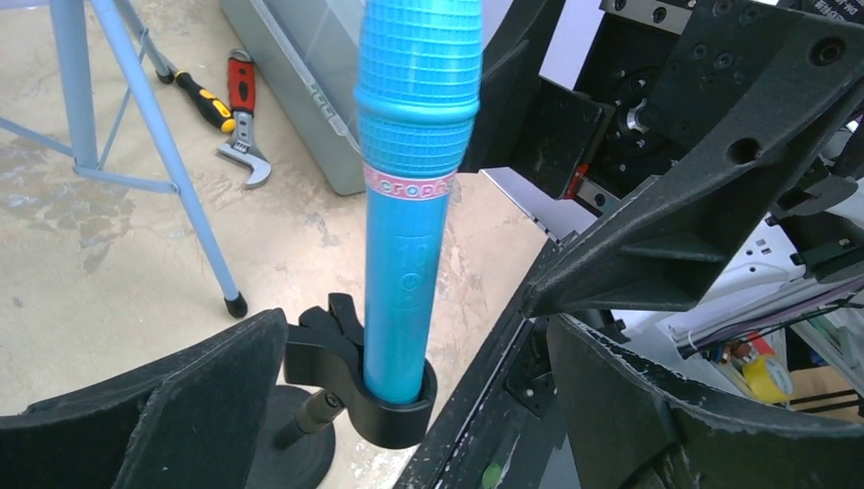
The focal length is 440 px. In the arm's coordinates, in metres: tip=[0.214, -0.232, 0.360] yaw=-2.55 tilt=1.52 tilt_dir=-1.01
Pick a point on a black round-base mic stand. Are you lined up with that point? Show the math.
Black round-base mic stand: at (322, 362)
Going straight down, the gripper lands at: (244, 488)
Offset right in the image ≈ -0.002 m
Offset up in the image ≈ 0.030 m
Image right, in the arm's axes = (cos(yaw), sin(yaw)) = (cos(-2.55), sin(-2.55)) = (-0.830, -0.558)
Image up, in the arm's axes = (-sin(yaw), cos(yaw)) = (0.558, -0.830)
Move = offset right × image right + offset up × image up = -0.002 × (-0.830, -0.558) + 0.030 × (0.558, -0.830) = (0.018, -0.024) m
Target = tip + move = (0.214, -0.232) + (0.018, -0.024) = (0.232, -0.256) m
Length of the move = √(0.018² + (-0.024)²) = 0.030 m
Lined up (within 0.02 m)? 0.030 ≥ 0.02, so no
